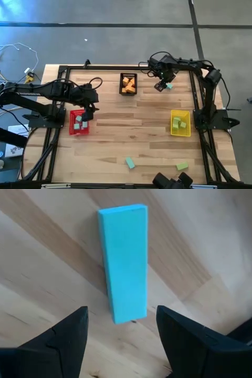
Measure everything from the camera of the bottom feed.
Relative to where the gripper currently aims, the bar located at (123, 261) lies 0.000 m to the left and 0.029 m up.
